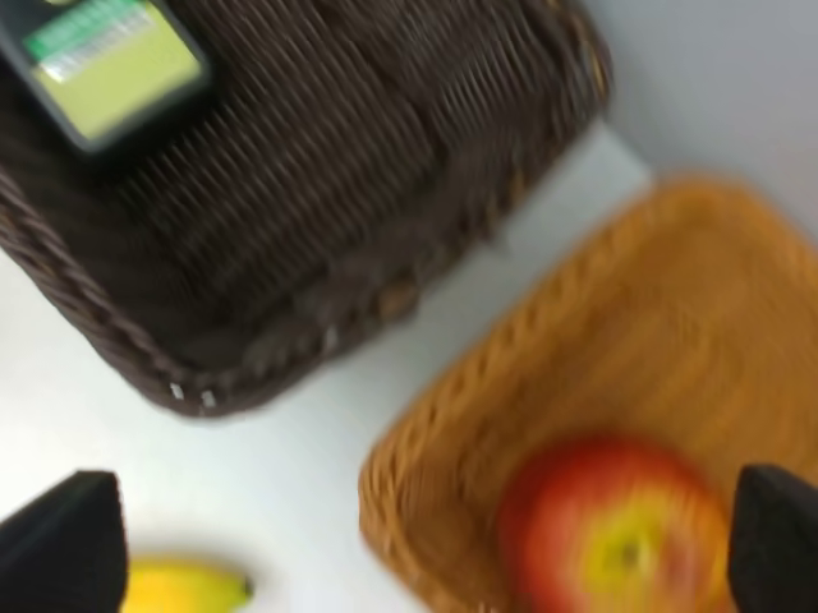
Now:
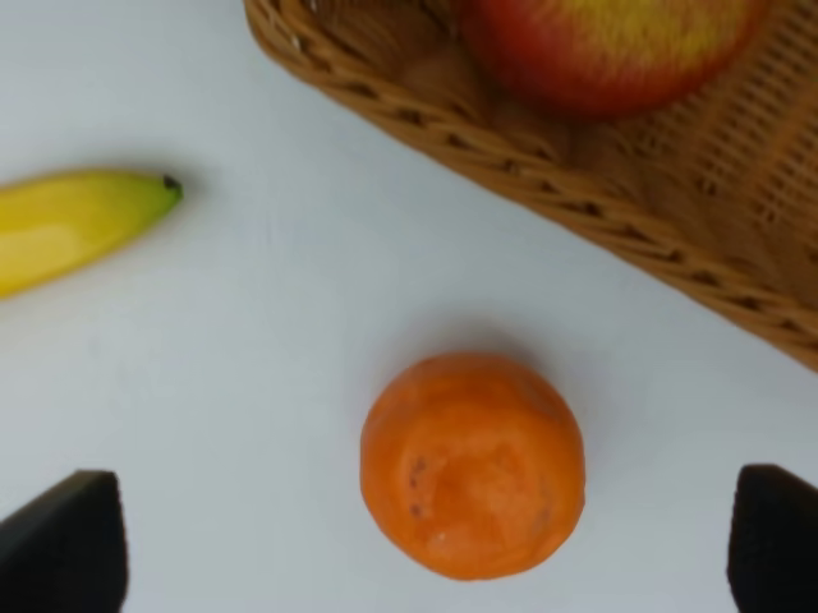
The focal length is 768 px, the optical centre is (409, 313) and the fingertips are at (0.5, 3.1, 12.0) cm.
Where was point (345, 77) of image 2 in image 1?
[414, 574]
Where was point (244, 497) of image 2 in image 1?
out of view
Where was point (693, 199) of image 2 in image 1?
out of view
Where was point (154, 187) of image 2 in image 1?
[235, 589]
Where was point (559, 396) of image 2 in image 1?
out of view
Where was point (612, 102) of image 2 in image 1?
out of view
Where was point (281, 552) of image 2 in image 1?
out of view
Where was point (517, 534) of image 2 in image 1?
out of view
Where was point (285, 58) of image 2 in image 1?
[377, 551]
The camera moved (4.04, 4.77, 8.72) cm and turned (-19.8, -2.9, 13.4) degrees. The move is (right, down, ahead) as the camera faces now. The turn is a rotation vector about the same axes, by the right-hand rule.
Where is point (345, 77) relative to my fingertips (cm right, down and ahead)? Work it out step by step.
Match in image 1: (414, 574)
Lens distortion: small
With the camera's turn undone = (414, 574) rotated by (19.8, 2.9, -13.4) degrees = (479, 290)
Disparity in y = 290 - 77 = 213 px
Pixels from centre = 290 - 313 = -23 px
Depth = (focal length * move down - pixels from centre * move ahead) / disparity = (768 * 4.77 - (-23) * 8.72) / 213 = (3663.36 - (-200.56)) / 213 = 3863.92 / 213 = 18.1 cm
Right of the camera = (x - centre x) * depth / focal length = (345 - 409) * 18.1 / 768 = -1.5 cm
Down from the camera = (y - centre y) * depth / focal length = (77 - 313) * 18.1 / 768 = -5.6 cm
Offset = (right, down, depth) - fingertips = (-1.5, -5.6, 18.1) - (0.5, 3.1, 12.0) = (-2.0, -8.7, 6.1) cm
Between the fingers? no
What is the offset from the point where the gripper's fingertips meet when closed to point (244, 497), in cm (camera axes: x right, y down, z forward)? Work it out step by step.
Match in image 1: out of view, so can't triangulate
Estimated depth ≈ 27.5 cm
Right of the camera = (x - centre x) * depth / focal length = (244 - 409) * 27.5 / 768 = -5.9 cm
Down from the camera = (y - centre y) * depth / focal length = (497 - 313) * 27.5 / 768 = 6.6 cm
Offset = (right, down, depth) - fingertips = (-5.9, 6.6, 27.5) - (0.5, 3.1, 12.0) = (-6.4, 3.5, 15.5) cm
Between the fingers? no
